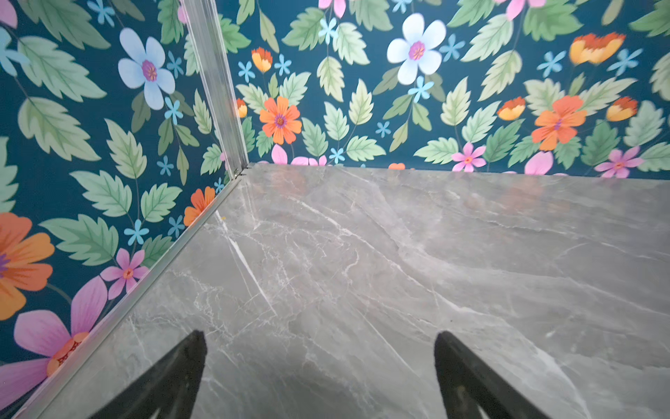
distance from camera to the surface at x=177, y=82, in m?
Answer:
Looks like 0.378 m.
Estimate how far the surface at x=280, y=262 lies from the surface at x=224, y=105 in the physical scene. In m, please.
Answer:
Best guess: 0.347 m.
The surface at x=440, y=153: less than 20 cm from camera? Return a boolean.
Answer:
False
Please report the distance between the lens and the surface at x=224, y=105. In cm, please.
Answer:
It's roughly 46.5 cm from the lens.
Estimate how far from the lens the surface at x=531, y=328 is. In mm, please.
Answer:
I'd estimate 206 mm.
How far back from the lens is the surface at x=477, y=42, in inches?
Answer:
Roughly 14.3 in.
